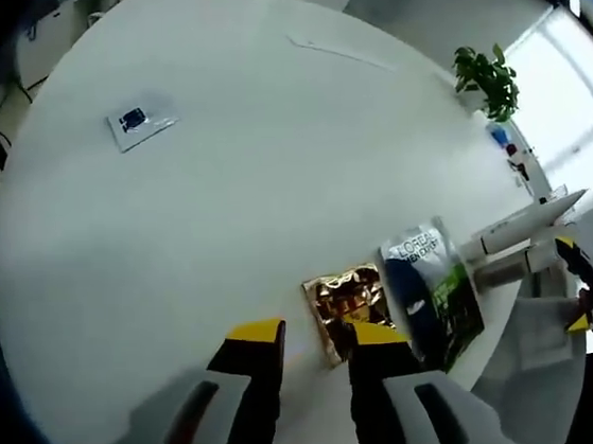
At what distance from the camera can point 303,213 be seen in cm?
17.0

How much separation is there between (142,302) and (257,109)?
0.626ft

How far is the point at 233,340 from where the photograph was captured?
0.084 meters

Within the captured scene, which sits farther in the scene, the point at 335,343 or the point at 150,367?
the point at 335,343

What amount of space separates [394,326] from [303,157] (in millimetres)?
163

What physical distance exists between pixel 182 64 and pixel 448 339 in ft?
1.392

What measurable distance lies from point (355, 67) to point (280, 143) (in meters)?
0.295

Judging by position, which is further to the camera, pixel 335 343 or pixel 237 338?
pixel 335 343

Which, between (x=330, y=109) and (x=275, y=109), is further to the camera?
(x=330, y=109)

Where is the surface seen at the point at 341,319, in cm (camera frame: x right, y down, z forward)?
(3.0, 6.8, 14.3)

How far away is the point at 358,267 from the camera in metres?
0.166

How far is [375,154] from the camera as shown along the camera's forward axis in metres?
0.233

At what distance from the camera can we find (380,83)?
34.4 cm

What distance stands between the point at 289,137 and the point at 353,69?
261 millimetres

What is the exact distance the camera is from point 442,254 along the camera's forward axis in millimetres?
202

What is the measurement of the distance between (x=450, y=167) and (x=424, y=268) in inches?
8.96

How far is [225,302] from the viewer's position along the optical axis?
12.7cm

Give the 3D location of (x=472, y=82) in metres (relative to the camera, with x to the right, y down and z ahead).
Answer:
(0.711, -0.586, 0.572)

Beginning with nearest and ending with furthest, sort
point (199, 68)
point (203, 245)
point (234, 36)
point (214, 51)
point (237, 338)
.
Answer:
point (237, 338) < point (203, 245) < point (199, 68) < point (214, 51) < point (234, 36)

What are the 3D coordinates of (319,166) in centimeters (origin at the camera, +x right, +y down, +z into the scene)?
(2.0, -4.9, 19.5)

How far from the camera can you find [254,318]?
129 mm

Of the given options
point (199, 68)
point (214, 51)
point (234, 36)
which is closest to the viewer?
point (199, 68)

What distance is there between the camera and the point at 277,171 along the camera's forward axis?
0.583 ft
